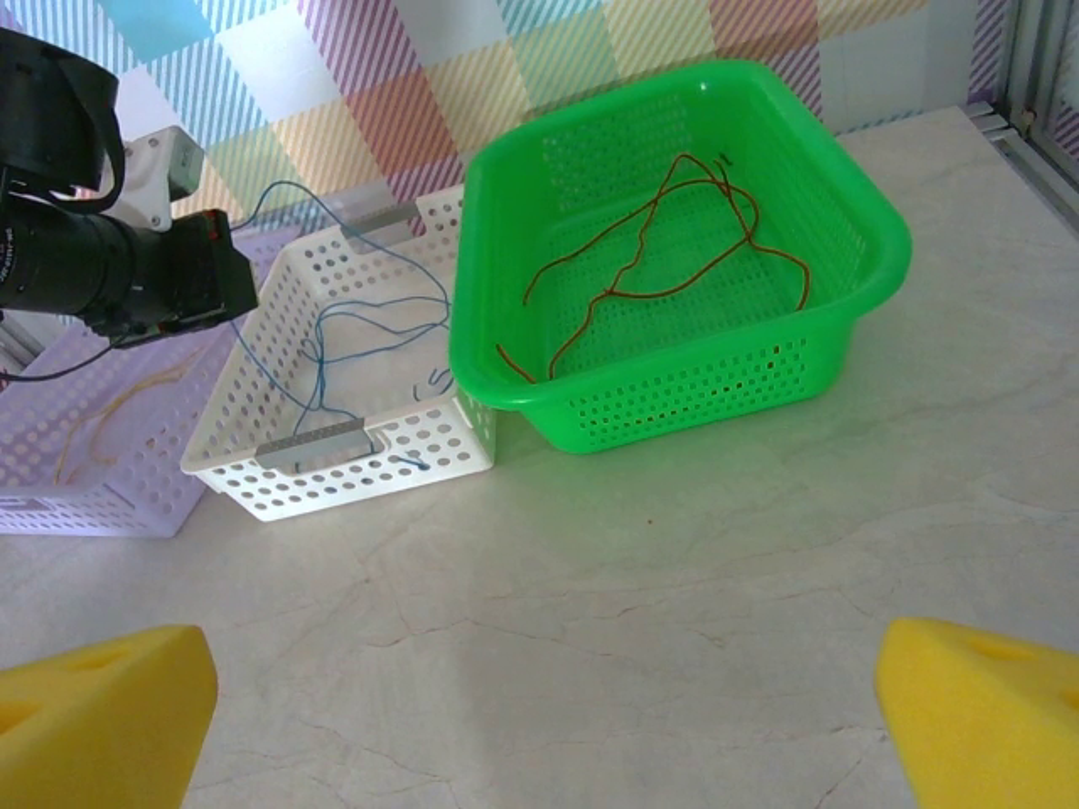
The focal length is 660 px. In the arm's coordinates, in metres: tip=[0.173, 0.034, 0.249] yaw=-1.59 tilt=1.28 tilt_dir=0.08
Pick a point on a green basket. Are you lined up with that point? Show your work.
Green basket: at (860, 221)
Going straight down, the gripper lands: below the image
Offset right in the image: about 0.146 m
Offset up in the image: about 0.300 m
Image right, in the arm's axes = (cos(yaw), sin(yaw)) = (cos(-1.59), sin(-1.59)) = (-0.019, -1.000)
Image up, in the arm's axes = (-sin(yaw), cos(yaw)) = (1.000, -0.019)
Move = offset right * image right + offset up * image up = 0.146 * (-0.019, -1.000) + 0.300 * (1.000, -0.019) = (0.297, -0.152) m
Target = tip + move = (0.173, 0.034) + (0.297, -0.152) = (0.470, -0.118) m
Distance to move = sqrt(0.297^2 + (-0.152)^2) = 0.334 m
Lined up (within 0.02 m)? 0.334 >= 0.02, so no
